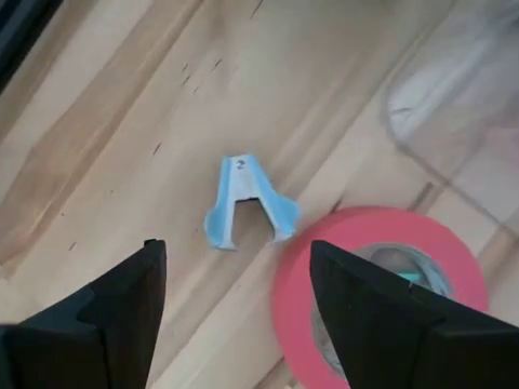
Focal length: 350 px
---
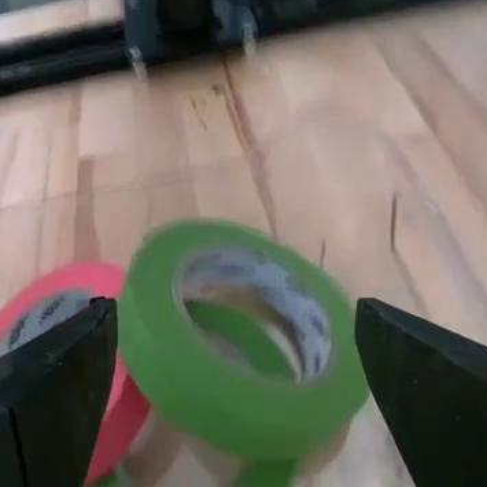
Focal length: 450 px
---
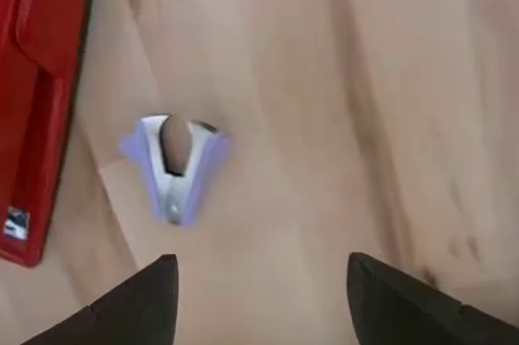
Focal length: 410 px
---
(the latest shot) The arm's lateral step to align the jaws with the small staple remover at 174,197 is 3.9 cm to the left.
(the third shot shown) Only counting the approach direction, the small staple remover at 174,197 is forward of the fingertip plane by 9.4 cm.
